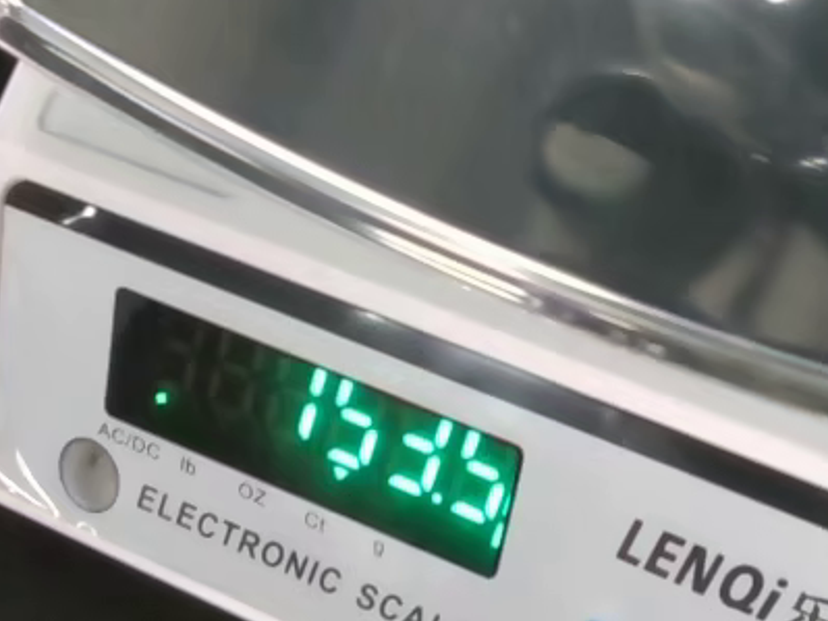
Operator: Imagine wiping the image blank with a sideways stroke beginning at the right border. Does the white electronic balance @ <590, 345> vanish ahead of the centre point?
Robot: Yes.
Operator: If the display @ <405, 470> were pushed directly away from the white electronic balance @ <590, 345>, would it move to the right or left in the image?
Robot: Left.
